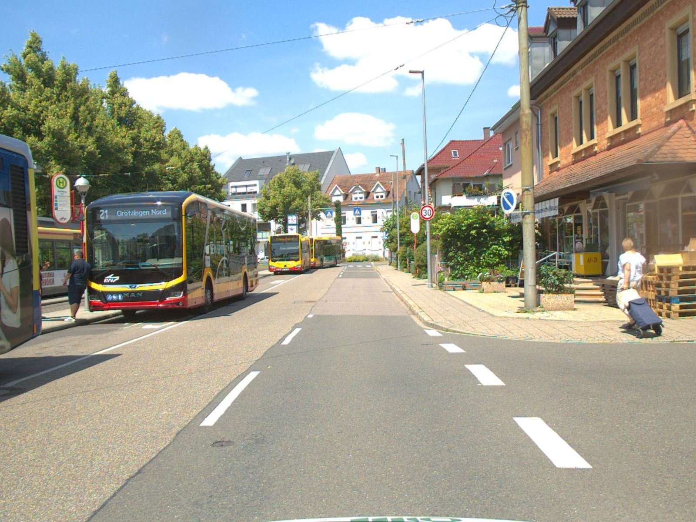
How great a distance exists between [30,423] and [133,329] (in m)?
9.68

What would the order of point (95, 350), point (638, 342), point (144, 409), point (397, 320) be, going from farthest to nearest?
point (397, 320) > point (95, 350) > point (638, 342) > point (144, 409)

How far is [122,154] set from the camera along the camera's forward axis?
45751mm

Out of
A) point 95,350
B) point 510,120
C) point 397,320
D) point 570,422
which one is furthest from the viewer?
point 510,120

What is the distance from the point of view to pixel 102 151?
4538cm

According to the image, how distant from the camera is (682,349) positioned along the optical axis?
10.4 meters

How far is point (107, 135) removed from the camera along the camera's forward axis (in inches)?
1725

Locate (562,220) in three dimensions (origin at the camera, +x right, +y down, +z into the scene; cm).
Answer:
(792, -144, 2570)

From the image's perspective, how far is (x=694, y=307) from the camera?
1408 cm

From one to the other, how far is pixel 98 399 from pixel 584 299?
14.3m

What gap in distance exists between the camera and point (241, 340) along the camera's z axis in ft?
43.3

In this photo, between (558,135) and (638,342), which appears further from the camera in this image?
(558,135)

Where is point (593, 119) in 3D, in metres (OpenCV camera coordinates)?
(7.80, -4.28, 22.05)

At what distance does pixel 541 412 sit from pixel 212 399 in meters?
3.40

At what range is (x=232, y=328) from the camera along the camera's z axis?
1571 centimetres

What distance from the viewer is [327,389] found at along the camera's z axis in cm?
789

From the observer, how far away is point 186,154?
63968 millimetres

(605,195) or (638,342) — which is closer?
(638,342)

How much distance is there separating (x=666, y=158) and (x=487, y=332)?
17.2 feet

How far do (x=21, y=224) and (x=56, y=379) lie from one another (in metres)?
2.12

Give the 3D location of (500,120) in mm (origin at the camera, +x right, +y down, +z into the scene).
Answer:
(7419, -6482, 33838)

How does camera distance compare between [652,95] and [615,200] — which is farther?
[615,200]

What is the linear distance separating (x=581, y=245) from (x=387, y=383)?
1719 cm
